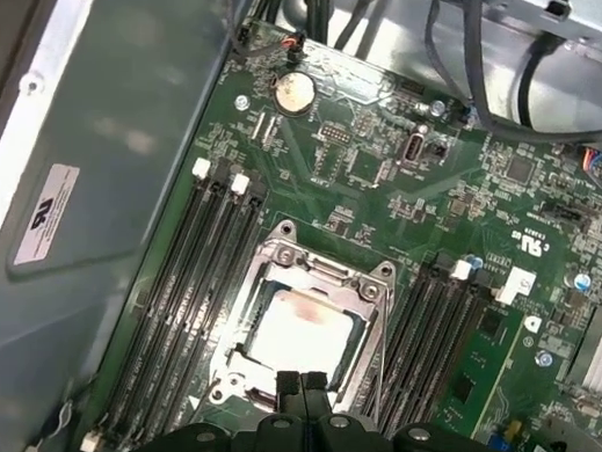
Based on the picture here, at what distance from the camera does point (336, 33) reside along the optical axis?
253 millimetres

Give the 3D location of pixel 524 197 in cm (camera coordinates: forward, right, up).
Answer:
(24.3, 11.5, 1.5)

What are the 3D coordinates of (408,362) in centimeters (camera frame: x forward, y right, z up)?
(24.0, 5.5, -7.0)

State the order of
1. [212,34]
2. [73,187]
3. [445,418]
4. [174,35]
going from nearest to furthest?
[73,187], [174,35], [212,34], [445,418]

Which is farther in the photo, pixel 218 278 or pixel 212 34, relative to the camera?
pixel 218 278

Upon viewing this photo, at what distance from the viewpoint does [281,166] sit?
0.781 feet

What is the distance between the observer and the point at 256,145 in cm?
23.7

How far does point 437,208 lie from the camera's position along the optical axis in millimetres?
241

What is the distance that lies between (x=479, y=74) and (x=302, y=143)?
8.8 cm

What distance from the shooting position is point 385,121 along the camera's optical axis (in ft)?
0.786

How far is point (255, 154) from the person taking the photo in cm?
23.8

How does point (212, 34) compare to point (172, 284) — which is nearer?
point (212, 34)

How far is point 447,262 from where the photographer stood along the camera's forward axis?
23.5 centimetres

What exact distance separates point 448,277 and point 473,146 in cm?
6.9

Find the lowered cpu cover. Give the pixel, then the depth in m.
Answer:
(331, 272), 0.234 m

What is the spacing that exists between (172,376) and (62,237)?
12.3 centimetres

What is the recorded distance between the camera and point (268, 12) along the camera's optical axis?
0.816ft

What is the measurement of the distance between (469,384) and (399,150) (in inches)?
4.67
